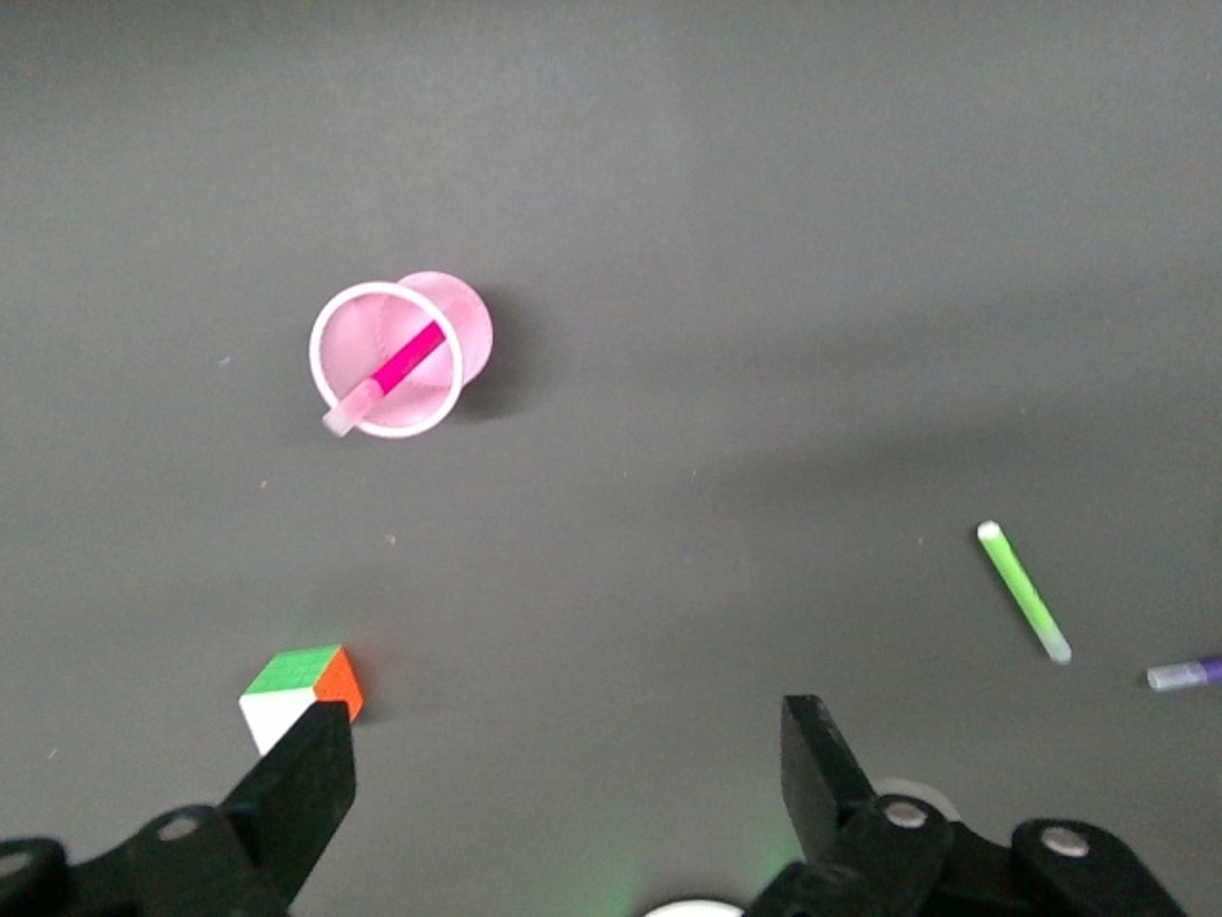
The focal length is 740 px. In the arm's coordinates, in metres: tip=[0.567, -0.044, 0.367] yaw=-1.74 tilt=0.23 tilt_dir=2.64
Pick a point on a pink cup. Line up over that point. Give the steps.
Pink cup: at (371, 319)
Spot straight below the gripper: (642, 393)
Error right in the picture ≈ -0.176 m
Error up in the picture ≈ 0.058 m
Picture right, in the arm's axes = (cos(yaw), sin(yaw)) = (cos(-1.74), sin(-1.74)) = (-0.168, -0.986)
Picture up, in the arm's axes = (-sin(yaw), cos(yaw)) = (0.986, -0.168)
Move = error right * picture right + error up * picture up = -0.176 * (-0.168, -0.986) + 0.058 * (0.986, -0.168) = (0.087, 0.164) m
Goal = tip + move = (0.567, -0.044) + (0.087, 0.164) = (0.654, 0.120) m
Distance to move = sqrt(0.087^2 + 0.164^2) = 0.186 m
Lined up before moving (within 0.02 m)? 0.186 >= 0.02, so no
